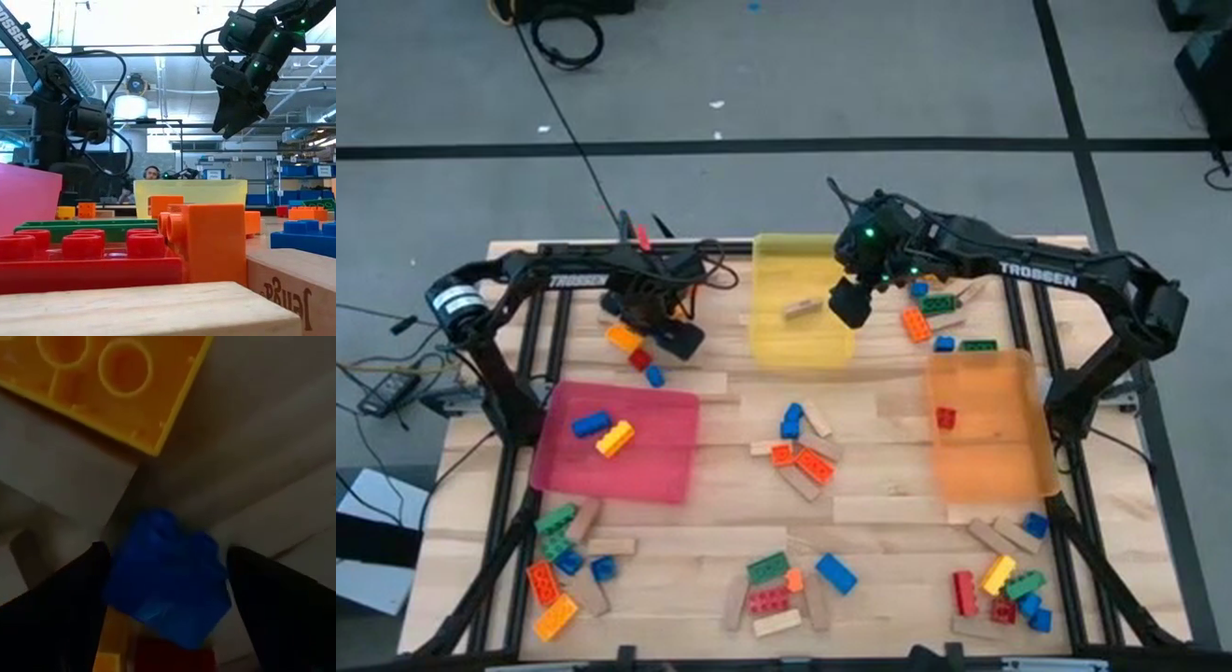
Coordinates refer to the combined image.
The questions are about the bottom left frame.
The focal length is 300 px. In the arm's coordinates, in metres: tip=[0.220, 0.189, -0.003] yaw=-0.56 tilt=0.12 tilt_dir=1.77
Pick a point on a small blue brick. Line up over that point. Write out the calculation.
Small blue brick: at (168, 573)
Going straight down, the gripper lands at: (174, 559)
Gap right in the picture ≈ -0.001 m
Gap up in the picture ≈ 0.006 m (as if seen from straight overhead; perspective puts the point's pixel below the landing spot)
Picture right, in the arm's axes = (cos(yaw), sin(yaw)) = (cos(-0.56), sin(-0.56)) = (0.847, -0.531)
Picture up, in the arm's axes = (-sin(yaw), cos(yaw)) = (0.531, 0.847)
Move = gap right · picture right + gap up · picture up = -0.001 · (0.847, -0.531) + 0.006 · (0.531, 0.847) = (0.002, 0.006) m
Goal = tip + move = (0.220, 0.189) + (0.002, 0.006) = (0.222, 0.195) m
Length of the move = √(0.002² + 0.006²) = 0.006 m
Lined up before moving (within 0.02 m)? 0.006 < 0.02, so yes
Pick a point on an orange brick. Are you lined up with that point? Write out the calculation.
Orange brick: at (71, 374)
Going straight down, the gripper lands at: (174, 559)
Gap right in the picture ≈ -0.026 m
Gap up in the picture ≈ 0.059 m
Picture right, in the arm's axes = (cos(yaw), sin(yaw)) = (cos(-0.56), sin(-0.56)) = (0.847, -0.531)
Picture up, in the arm's axes = (-sin(yaw), cos(yaw)) = (0.531, 0.847)
Move = gap right · picture right + gap up · picture up = -0.026 · (0.847, -0.531) + 0.059 · (0.531, 0.847) = (0.009, 0.064) m
Goal = tip + move = (0.220, 0.189) + (0.009, 0.064) = (0.229, 0.253) m
Length of the move = √(0.009² + 0.064²) = 0.065 m
Lined up (within 0.02 m)? 0.065 ≥ 0.02, so no
